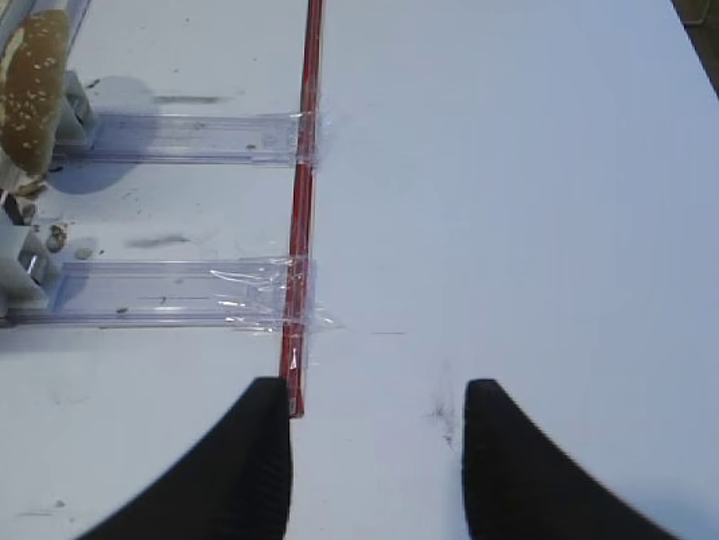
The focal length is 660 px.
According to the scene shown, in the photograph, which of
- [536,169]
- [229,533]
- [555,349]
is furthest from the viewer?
[536,169]

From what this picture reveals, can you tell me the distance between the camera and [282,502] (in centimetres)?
11.2

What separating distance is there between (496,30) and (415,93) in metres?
0.092

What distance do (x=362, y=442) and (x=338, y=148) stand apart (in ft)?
0.593

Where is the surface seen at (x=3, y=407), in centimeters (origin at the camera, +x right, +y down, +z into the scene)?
(-15.8, 6.1, 30.2)

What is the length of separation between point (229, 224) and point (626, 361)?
21.6 centimetres

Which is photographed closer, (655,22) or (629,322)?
(629,322)

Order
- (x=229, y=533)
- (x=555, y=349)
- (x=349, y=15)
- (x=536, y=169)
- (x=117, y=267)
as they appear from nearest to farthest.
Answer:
(x=229, y=533)
(x=555, y=349)
(x=117, y=267)
(x=536, y=169)
(x=349, y=15)

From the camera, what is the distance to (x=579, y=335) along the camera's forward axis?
0.325m

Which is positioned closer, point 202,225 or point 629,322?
point 629,322

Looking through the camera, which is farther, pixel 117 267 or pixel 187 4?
pixel 187 4

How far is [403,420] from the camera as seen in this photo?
0.984ft

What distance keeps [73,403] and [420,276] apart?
0.175m

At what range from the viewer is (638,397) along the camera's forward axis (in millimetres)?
307

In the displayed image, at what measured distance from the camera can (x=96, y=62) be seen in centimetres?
43.4

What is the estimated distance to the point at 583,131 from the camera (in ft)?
1.331

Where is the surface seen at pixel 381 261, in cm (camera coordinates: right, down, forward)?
(1.2, -0.4, 34.9)

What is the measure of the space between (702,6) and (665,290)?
1.518 meters

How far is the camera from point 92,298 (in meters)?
0.334

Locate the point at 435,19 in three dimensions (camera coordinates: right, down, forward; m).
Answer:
(0.055, -0.181, 0.469)

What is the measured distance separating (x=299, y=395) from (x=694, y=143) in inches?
11.29

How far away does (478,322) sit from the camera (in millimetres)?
329

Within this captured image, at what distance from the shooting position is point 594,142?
0.401 metres
